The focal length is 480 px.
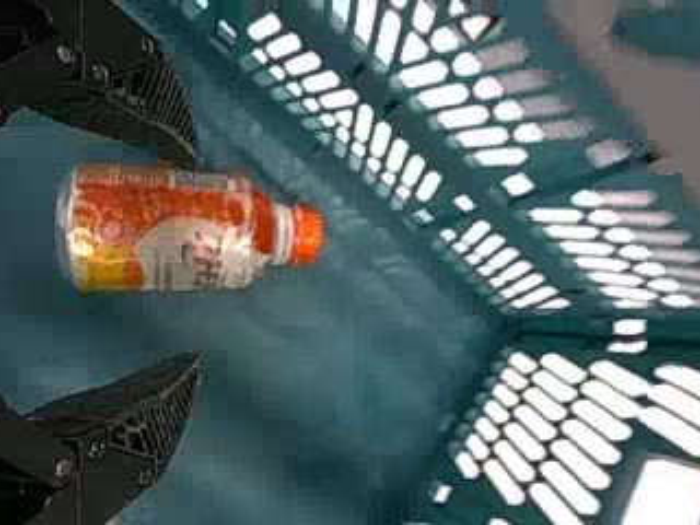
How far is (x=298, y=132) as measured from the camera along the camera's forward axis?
328 millimetres

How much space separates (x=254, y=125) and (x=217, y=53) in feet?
0.163

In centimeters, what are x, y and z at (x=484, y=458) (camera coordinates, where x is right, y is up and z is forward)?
(8.7, -12.7, 30.2)

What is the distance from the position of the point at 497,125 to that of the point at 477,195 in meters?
0.060

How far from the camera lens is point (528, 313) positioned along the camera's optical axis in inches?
13.72

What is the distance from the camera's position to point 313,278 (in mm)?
330

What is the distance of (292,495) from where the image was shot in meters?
0.312

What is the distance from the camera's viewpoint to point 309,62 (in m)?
0.258

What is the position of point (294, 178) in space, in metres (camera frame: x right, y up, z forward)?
(-0.038, 0.059, 0.332)

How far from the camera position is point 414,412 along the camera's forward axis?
0.348 meters

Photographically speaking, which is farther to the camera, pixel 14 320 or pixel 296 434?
pixel 296 434

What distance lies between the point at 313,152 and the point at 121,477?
24.1 centimetres

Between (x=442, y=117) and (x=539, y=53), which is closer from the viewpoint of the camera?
(x=539, y=53)

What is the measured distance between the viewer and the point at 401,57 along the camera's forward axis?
0.701 ft

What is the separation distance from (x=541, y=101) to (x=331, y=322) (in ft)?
0.664

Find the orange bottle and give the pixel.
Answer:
[169, 230]

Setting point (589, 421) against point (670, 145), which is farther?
point (589, 421)

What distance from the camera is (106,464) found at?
0.135m
